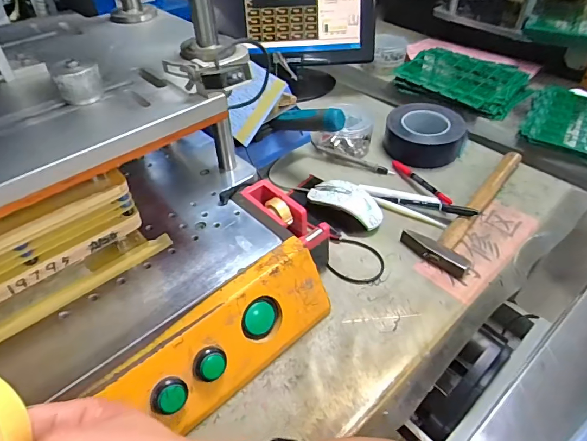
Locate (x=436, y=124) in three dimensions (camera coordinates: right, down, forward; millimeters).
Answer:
(246, -165, 686)

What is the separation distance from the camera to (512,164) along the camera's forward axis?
65.1 centimetres

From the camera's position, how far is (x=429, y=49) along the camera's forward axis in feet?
3.21

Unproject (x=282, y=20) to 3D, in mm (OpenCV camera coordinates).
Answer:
(-21, -391, 782)

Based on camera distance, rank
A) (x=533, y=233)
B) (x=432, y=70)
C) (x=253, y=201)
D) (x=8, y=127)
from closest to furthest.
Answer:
(x=8, y=127) → (x=253, y=201) → (x=533, y=233) → (x=432, y=70)

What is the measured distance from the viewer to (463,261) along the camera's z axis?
1.678ft

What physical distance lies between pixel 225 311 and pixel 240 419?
0.11m

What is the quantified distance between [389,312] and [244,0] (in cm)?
63.6

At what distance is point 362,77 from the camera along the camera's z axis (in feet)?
3.08

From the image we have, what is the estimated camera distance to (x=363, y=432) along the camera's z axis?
1.266 feet

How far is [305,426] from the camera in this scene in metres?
0.39

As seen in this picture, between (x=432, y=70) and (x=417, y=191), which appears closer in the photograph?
(x=417, y=191)

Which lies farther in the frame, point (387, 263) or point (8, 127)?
point (387, 263)

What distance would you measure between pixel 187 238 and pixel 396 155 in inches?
15.97

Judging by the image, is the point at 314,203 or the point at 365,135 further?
the point at 365,135

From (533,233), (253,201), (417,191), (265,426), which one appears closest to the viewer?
(265,426)

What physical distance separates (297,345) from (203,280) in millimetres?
131

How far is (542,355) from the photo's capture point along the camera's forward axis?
0.56m

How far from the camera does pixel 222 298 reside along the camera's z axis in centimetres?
39.9

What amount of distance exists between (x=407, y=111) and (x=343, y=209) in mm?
256

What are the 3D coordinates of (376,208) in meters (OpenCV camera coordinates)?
(0.119, -0.017, 0.572)

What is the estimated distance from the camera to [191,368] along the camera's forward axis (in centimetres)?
37.8

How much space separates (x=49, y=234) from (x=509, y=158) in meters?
0.66
